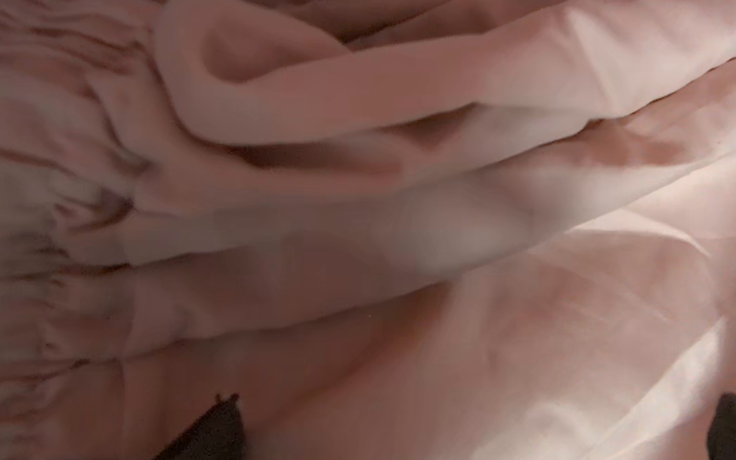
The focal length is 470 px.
The distance from the camera to the spot at (150,454) is 0.141 m.
The spot at (720,420) and the spot at (727,201) sit about 0.118 m from each other.
The depth at the spot at (206,423) is 0.100 m.
The spot at (712,225) and the spot at (701,426) sit about 0.071 m from each other.
The spot at (720,420) appears at a camera distance of 0.085 m.
The distance from the camera to the spot at (701,426) comes out to 0.167 m.
The vector from the spot at (206,423) to the spot at (150,454) has a length of 0.050 m.
